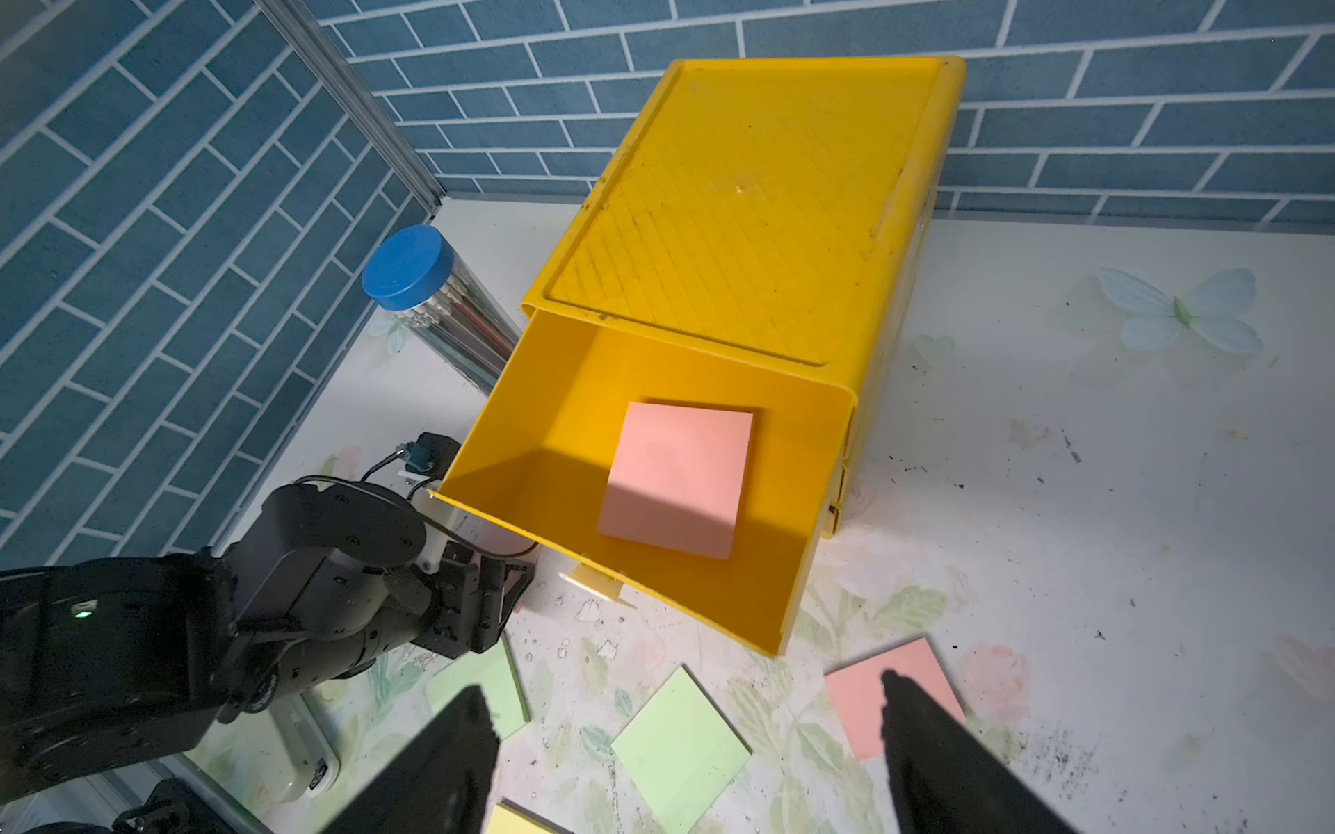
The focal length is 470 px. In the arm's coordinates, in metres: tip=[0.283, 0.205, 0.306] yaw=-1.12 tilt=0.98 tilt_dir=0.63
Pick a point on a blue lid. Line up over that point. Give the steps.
Blue lid: pixel (410, 267)
Spot straight below the gripper: (786, 706)
Error right in the picture ≈ -0.229 m
Error up in the picture ≈ 0.257 m
Picture right, in the arm's axes = (cos(yaw), sin(yaw)) = (cos(-1.12), sin(-1.12)) = (0.436, -0.900)
Picture up, in the arm's axes = (-sin(yaw), cos(yaw)) = (0.900, 0.436)
Move = error right × picture right + error up × picture up = -0.229 × (0.436, -0.900) + 0.257 × (0.900, 0.436) = (0.131, 0.318) m
Goal = tip + move = (0.283, 0.205) + (0.131, 0.318) = (0.414, 0.523) m
Length of the move = √(0.131² + 0.318²) = 0.344 m
Lined up before moving (within 0.02 m)? 0.344 ≥ 0.02, so no
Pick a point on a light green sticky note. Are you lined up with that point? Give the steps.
Light green sticky note: pixel (678, 748)
Spot straight below the gripper: (786, 706)
Error right in the picture ≈ -0.081 m
Error up in the picture ≈ -0.027 m
Picture right, in the arm's axes = (cos(yaw), sin(yaw)) = (cos(-1.12), sin(-1.12)) = (0.436, -0.900)
Picture up, in the arm's axes = (-sin(yaw), cos(yaw)) = (0.900, 0.436)
Move = error right × picture right + error up × picture up = -0.081 × (0.436, -0.900) + (-0.027) × (0.900, 0.436) = (-0.060, 0.061) m
Goal = tip + move = (0.283, 0.205) + (-0.060, 0.061) = (0.223, 0.266) m
Length of the move = √((-0.060)² + 0.061²) = 0.086 m
Lined up (within 0.02 m)? 0.086 ≥ 0.02, so no
